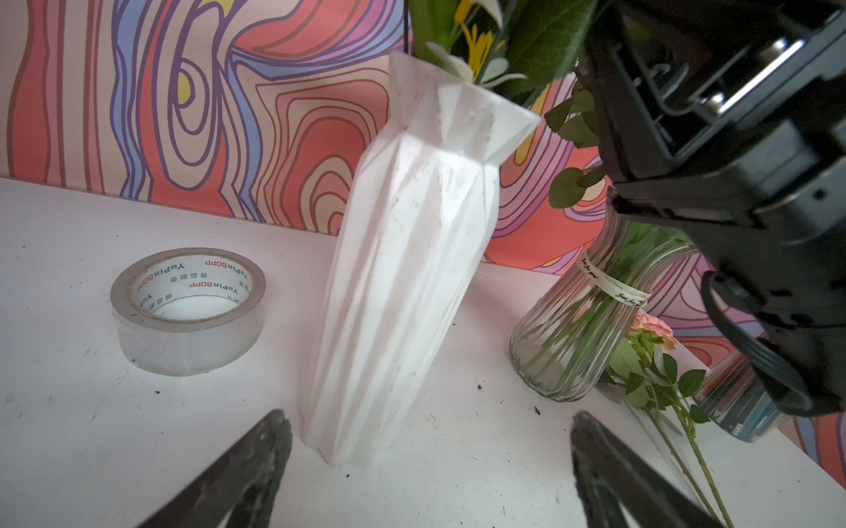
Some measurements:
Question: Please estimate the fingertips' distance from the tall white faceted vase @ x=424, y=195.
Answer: Approx. 8.1 centimetres

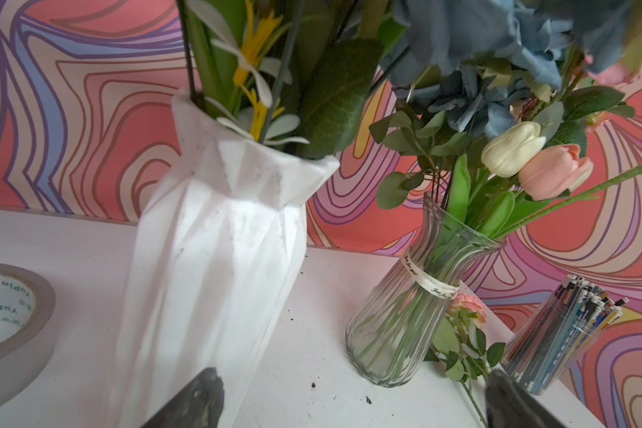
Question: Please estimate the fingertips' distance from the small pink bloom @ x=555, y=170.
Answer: Approx. 21.2 centimetres

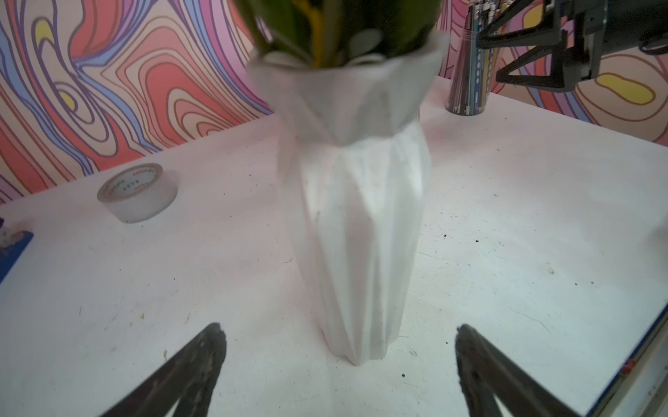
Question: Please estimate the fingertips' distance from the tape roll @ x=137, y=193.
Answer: Approx. 41.6 centimetres

